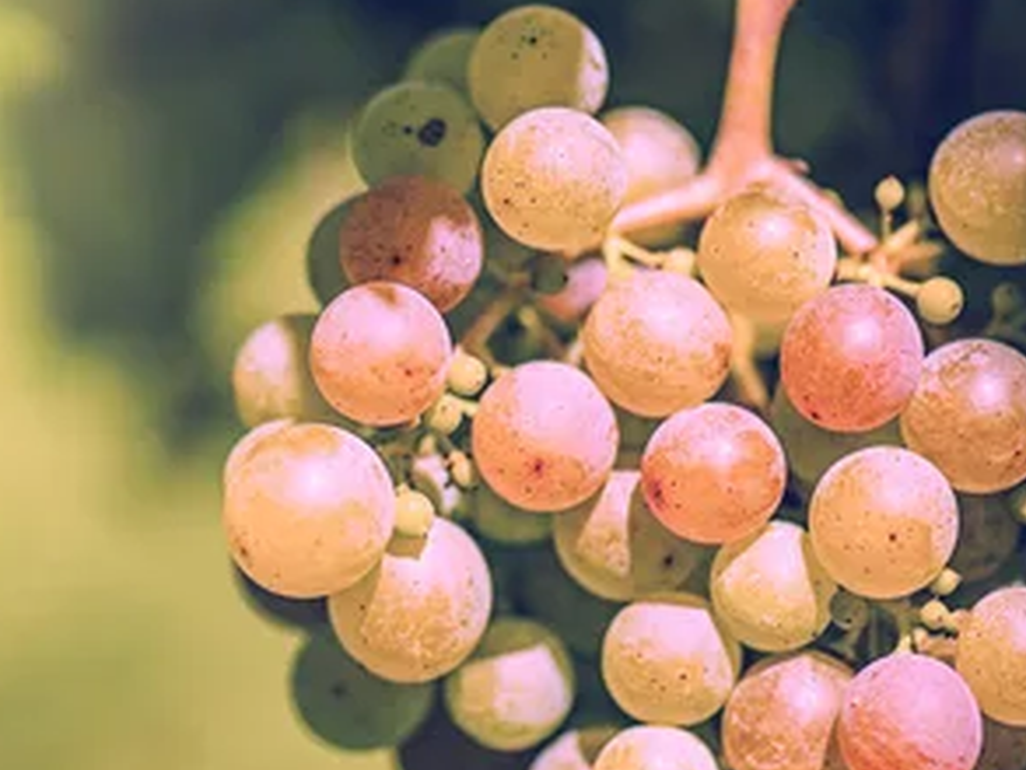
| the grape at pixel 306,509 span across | 1.5 cm. |
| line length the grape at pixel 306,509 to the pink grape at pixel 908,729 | 5.5 cm. |
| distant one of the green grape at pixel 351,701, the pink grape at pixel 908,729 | The green grape. |
